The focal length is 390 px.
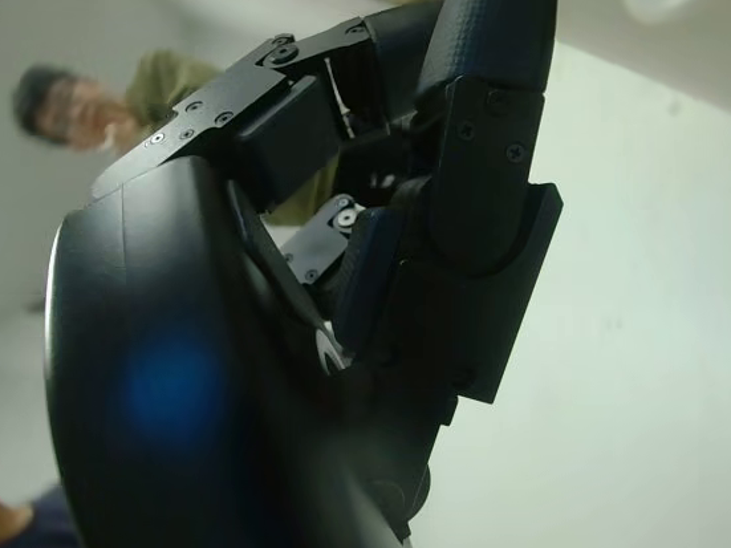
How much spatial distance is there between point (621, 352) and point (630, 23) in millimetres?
180

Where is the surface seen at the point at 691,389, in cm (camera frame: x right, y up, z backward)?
(15.6, -5.5, -19.4)

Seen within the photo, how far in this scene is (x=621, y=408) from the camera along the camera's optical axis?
0.229m

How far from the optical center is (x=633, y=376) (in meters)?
0.226

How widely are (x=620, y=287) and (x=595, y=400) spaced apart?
0.070 m

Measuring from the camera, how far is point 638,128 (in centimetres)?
25.4

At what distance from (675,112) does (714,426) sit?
0.558 ft

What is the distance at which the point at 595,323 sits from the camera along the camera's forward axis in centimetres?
25.9

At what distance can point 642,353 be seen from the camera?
22.3 centimetres

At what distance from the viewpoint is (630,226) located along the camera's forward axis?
0.810ft

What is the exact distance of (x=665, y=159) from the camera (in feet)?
0.757

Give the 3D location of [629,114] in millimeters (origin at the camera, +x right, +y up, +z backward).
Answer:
(174, 105, -264)

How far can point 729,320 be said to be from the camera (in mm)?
183

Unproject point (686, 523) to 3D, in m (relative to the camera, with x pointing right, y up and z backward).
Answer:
(0.147, -0.114, -0.184)

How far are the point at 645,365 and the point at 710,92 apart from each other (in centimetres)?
14.0

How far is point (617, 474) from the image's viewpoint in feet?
0.735
